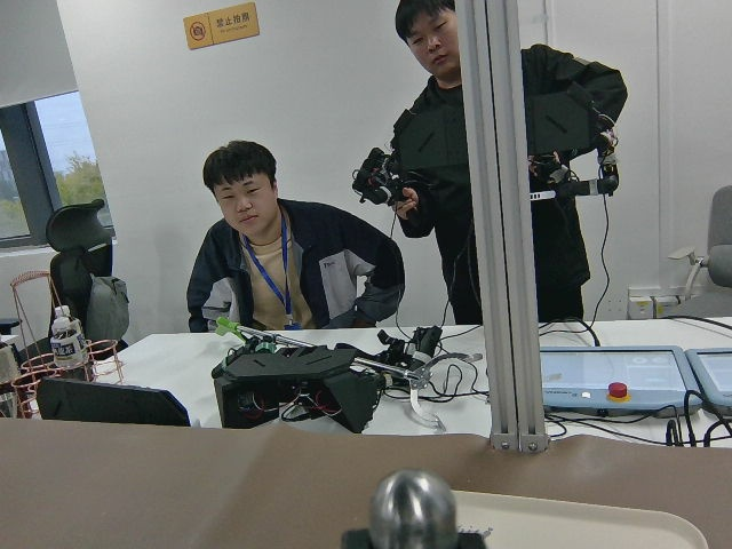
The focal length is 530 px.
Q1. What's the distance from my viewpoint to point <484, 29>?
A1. 54.3 centimeters

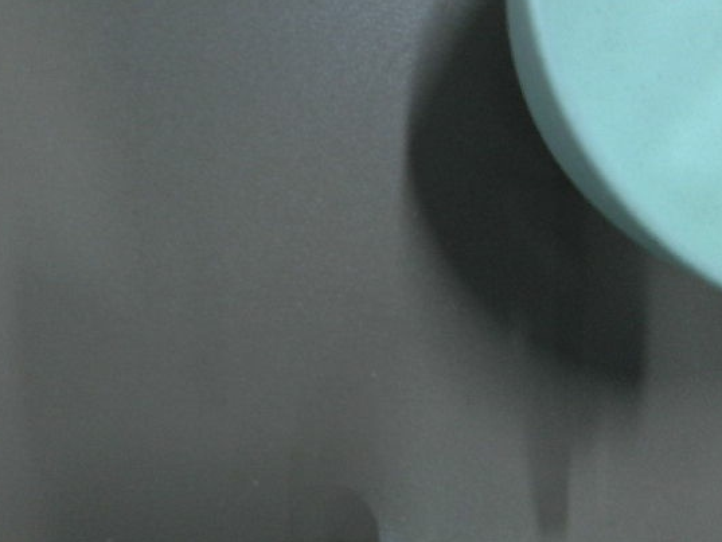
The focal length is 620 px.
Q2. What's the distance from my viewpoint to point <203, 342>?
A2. 15.7 centimeters

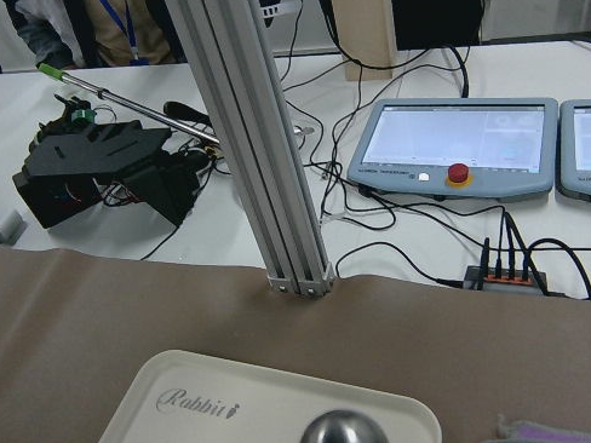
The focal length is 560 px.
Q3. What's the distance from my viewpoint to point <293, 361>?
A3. 56.7 centimeters

